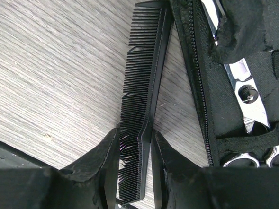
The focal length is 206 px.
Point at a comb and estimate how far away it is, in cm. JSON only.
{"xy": [147, 63], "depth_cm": 11.7}
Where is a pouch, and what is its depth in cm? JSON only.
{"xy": [197, 77], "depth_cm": 11.1}
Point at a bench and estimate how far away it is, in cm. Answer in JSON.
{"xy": [34, 68], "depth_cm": 12.7}
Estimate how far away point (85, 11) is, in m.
0.104
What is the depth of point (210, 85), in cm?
11.5
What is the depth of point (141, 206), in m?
0.213
